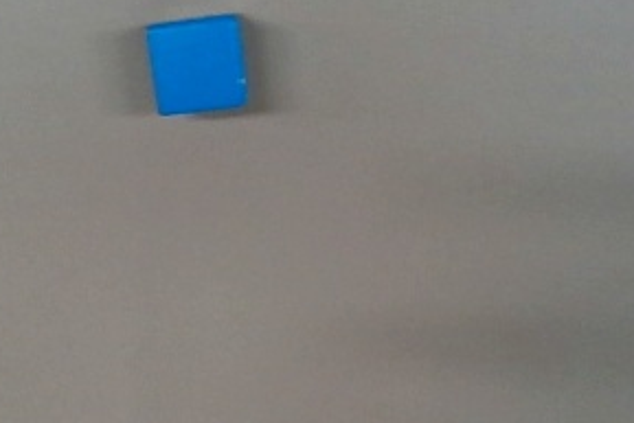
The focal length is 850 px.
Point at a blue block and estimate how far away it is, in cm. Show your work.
Position in the image: (196, 55)
Opposite edges: (153, 71), (244, 59)
Apparent size = √((244 - 153)² + (71 - 59)²) = 92 px
Physical size ≈ 5.1 cm
Distance from the camera = focal length · physical size / apparent size = 850 · 5.1 / 92 = 47.1 cm
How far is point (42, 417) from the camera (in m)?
0.61
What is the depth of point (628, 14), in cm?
48.8
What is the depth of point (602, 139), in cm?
51.4
